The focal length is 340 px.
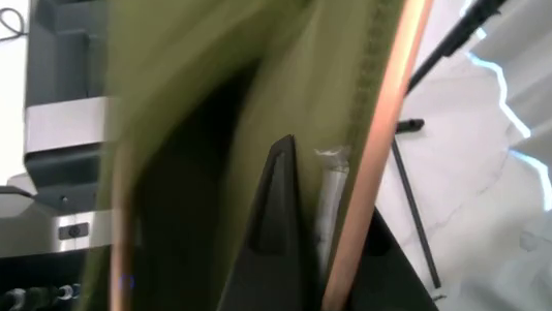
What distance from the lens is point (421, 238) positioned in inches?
41.93

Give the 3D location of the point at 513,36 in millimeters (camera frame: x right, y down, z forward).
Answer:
(862, -432, 1199)

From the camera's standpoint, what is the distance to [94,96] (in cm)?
34.0

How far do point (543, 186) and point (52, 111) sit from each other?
146.1 cm

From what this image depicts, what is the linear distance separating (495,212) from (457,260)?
0.23m

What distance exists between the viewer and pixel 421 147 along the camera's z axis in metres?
1.18

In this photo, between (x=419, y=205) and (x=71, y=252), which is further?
(x=419, y=205)

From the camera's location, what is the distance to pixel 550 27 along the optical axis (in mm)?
1104

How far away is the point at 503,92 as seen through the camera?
1.28 metres

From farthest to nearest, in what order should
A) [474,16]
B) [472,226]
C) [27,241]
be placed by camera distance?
1. [472,226]
2. [474,16]
3. [27,241]

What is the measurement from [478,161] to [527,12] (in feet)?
1.72

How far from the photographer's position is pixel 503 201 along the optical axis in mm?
1146

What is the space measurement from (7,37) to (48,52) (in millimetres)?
1062

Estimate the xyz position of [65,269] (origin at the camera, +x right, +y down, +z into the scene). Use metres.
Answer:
(-0.194, 0.105, 0.301)

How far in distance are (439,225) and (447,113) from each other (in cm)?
43.1

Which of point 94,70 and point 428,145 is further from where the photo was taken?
point 428,145

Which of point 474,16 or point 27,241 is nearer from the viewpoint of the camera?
point 27,241

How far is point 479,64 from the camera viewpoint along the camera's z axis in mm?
1329

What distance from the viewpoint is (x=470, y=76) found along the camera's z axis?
1309 millimetres

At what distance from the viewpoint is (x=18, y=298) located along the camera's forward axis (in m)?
0.26

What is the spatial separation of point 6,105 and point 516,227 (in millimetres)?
1729

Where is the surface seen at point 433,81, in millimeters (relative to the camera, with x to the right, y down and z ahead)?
(606, -287, 1279)

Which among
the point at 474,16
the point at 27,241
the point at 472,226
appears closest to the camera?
the point at 27,241
